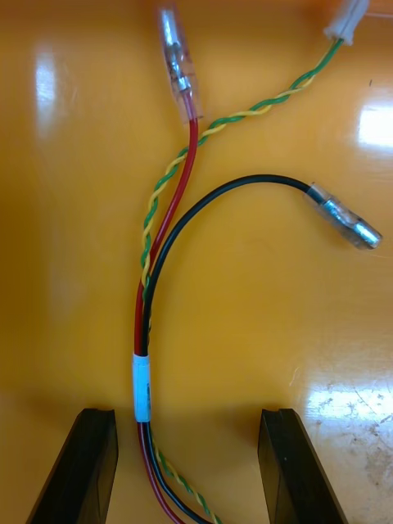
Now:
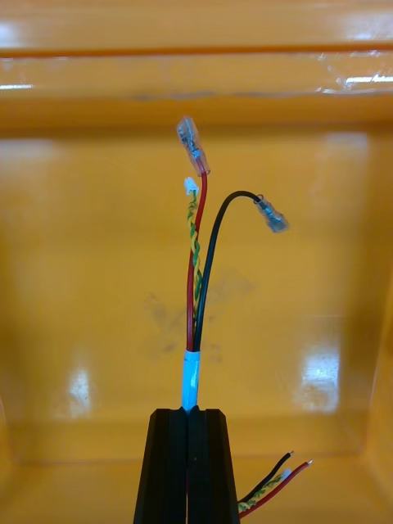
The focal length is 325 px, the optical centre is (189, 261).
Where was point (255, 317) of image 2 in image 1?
out of view
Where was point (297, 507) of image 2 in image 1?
out of view
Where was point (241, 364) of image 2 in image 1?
out of view
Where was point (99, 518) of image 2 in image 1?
out of view
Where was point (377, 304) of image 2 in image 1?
out of view
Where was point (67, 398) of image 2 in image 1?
out of view
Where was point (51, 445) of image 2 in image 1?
out of view
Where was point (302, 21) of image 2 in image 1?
out of view
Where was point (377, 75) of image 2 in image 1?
out of view
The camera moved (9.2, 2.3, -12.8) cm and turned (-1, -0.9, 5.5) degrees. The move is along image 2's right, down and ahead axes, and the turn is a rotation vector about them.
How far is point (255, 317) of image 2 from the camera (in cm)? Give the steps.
Same point in image 1: out of view, so can't triangulate
Depth by eye: about 23.8 cm
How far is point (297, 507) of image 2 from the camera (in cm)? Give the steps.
Same point in image 1: out of view, so can't triangulate
Depth by eye: about 24.6 cm
